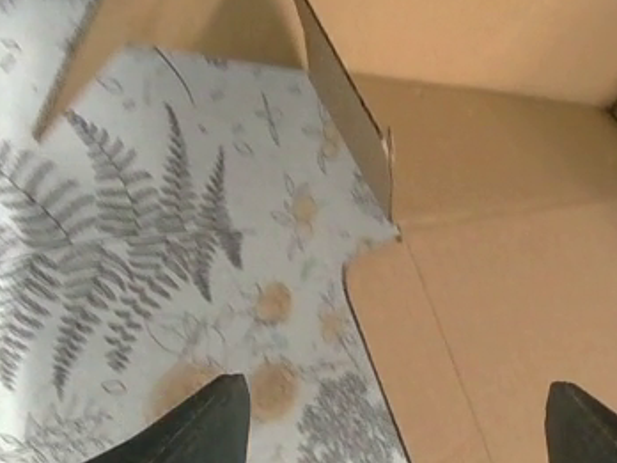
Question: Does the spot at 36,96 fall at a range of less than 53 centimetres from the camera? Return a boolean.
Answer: True

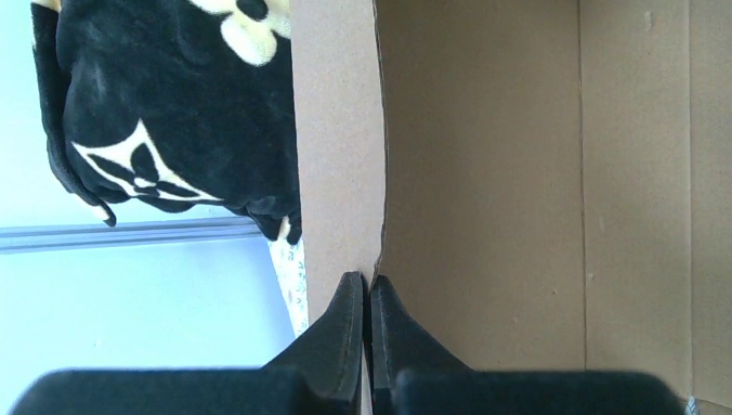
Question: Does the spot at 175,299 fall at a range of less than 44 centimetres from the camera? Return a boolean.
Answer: False

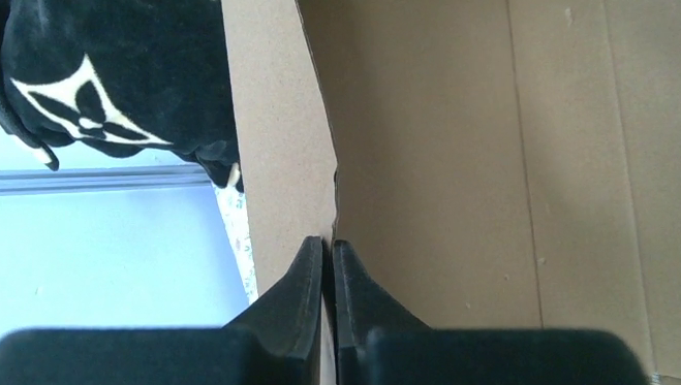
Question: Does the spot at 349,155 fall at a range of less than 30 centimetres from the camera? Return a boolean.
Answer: True

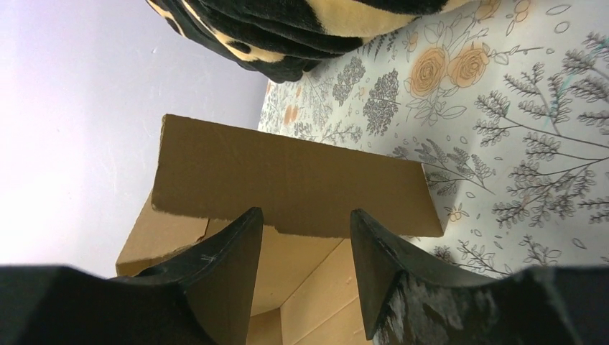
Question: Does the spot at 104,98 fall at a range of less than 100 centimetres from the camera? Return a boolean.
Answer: True

